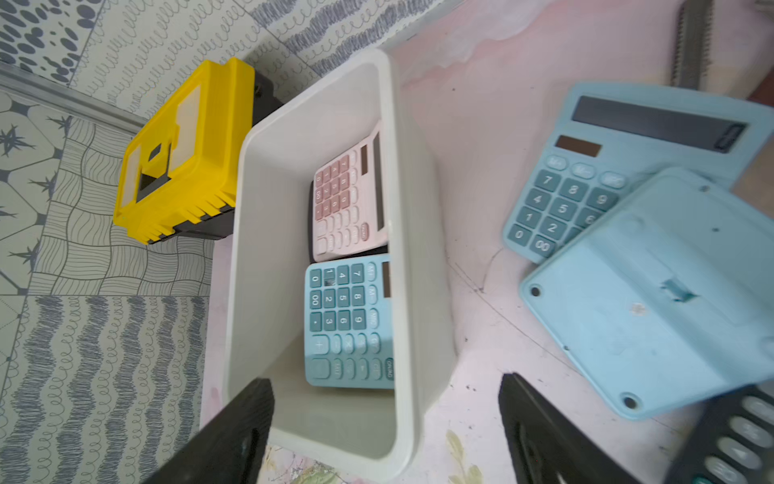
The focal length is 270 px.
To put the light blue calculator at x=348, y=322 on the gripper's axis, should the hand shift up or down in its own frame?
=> down
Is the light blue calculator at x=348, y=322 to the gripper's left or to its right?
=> left
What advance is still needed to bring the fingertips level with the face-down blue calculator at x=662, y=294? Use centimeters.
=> 8.5
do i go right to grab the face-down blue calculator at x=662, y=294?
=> Yes
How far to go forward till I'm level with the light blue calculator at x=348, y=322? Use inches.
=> 5.8
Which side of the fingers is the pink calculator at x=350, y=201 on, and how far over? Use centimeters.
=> 4.0 left
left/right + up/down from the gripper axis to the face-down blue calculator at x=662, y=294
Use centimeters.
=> 18.5 right; 2.5 down
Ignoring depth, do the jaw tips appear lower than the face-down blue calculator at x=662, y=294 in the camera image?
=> Yes
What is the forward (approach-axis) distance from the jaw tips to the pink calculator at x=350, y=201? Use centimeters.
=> 22.9
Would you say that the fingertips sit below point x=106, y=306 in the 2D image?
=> Yes
